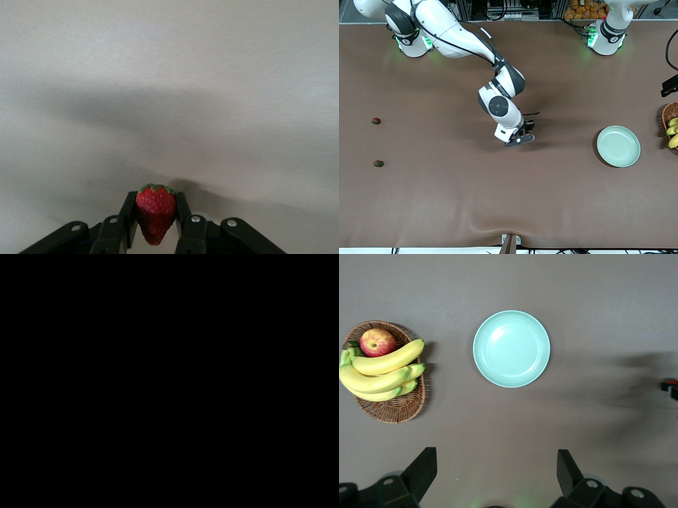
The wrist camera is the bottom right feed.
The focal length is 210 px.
Input: Is it more than 93 cm from the camera to the basket @ (x=397, y=410)? Return a boolean.
Output: false
Input: How far away from the viewer does the plate @ (x=512, y=378) sit?
Output: ~56.1 cm
Input: In terms of depth, which comes first from the camera: pixel (x=500, y=493) or pixel (x=500, y=289)?
Output: pixel (x=500, y=289)
Input: depth check: pixel (x=616, y=344) beyond pixel (x=527, y=468)? Return a boolean.
Output: false
Input: What distance is there between pixel (x=616, y=344) and the plate @ (x=512, y=378)?
Output: ~29.3 cm
Input: Let me know the depth of pixel (x=486, y=414).
Output: ~59.8 cm
